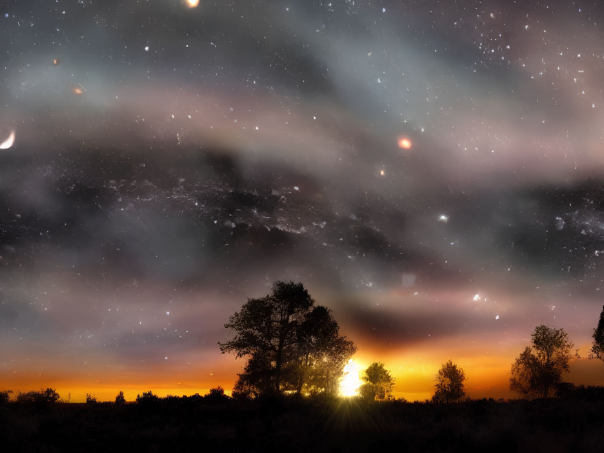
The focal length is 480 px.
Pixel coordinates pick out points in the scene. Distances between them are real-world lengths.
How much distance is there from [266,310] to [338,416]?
25269 mm

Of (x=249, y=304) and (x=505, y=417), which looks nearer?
(x=505, y=417)

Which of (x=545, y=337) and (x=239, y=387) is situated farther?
(x=545, y=337)

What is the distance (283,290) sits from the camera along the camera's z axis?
145ft

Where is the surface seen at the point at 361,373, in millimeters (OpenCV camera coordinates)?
(8537, 21746, 70627)

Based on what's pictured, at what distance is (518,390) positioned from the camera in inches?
2470

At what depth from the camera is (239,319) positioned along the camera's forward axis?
4245 centimetres

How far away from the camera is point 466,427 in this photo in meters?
15.4

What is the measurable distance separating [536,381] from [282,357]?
36.2 m

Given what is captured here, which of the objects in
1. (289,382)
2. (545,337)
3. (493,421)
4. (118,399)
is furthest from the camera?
(545,337)

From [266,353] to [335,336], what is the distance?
9.35 m

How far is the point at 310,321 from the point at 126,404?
19.2 m

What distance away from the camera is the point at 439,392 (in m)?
72.4

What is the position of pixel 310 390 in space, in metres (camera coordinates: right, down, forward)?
(0.66, 14.24, 41.27)

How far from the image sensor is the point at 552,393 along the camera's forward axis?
196 ft

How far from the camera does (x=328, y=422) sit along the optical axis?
16.8m

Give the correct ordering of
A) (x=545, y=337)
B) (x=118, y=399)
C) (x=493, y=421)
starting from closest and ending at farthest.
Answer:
1. (x=493, y=421)
2. (x=118, y=399)
3. (x=545, y=337)

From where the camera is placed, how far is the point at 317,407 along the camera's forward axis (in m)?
21.2

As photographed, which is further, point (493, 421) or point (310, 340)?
point (310, 340)

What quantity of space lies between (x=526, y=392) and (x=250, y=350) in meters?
39.5

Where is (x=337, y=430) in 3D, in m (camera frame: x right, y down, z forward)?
(1.10, 6.66, 15.61)

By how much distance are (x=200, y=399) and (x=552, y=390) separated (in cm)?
4969

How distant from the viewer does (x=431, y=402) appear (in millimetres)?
27537
